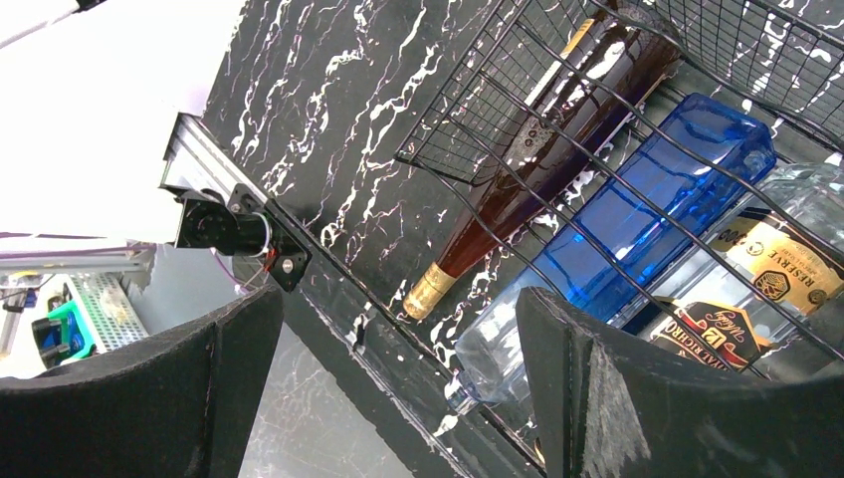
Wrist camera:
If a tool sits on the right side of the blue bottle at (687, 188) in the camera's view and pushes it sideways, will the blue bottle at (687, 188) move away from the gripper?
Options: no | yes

no

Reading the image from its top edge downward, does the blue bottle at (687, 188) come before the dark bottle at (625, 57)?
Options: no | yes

no

